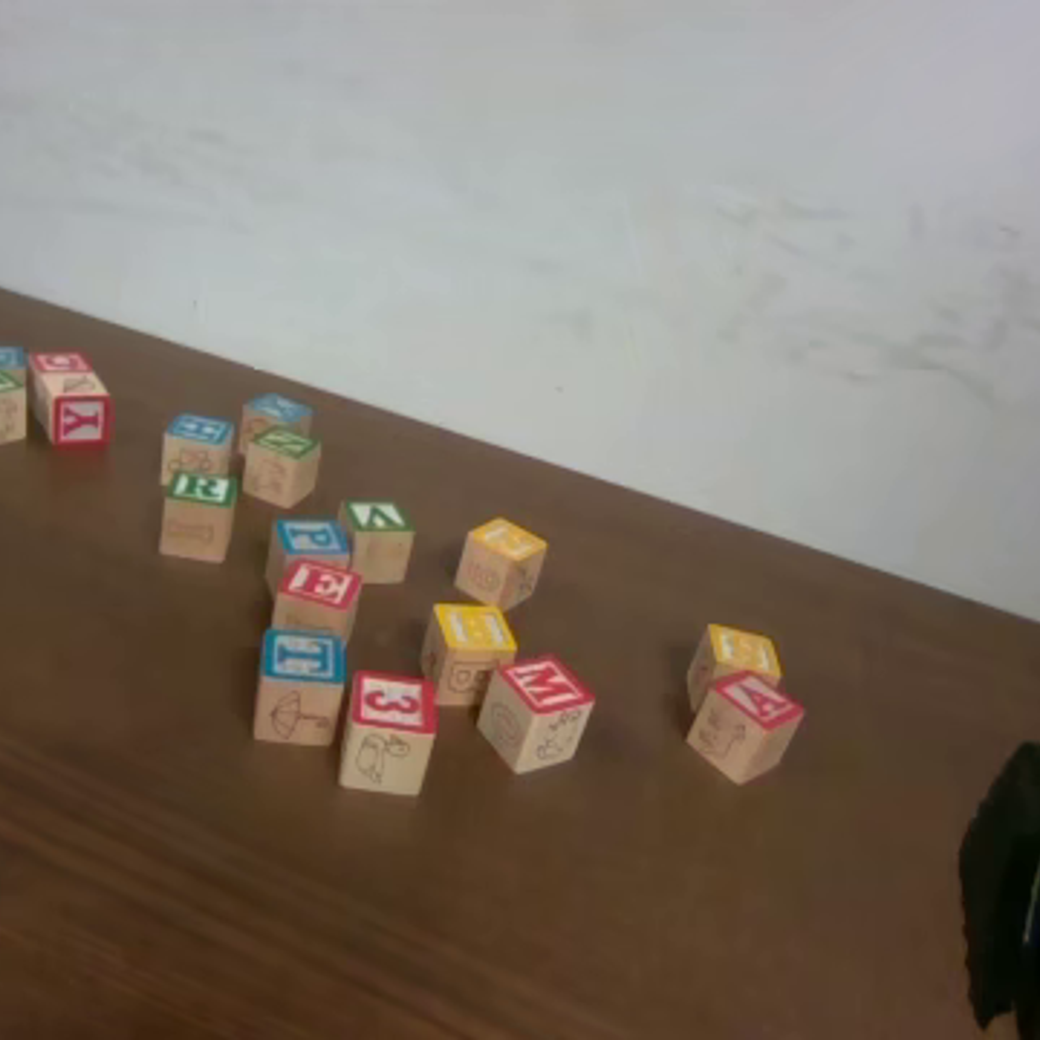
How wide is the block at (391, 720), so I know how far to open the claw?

I'd say 1.2 inches.

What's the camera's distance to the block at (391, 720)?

It's about 13.0 inches away.

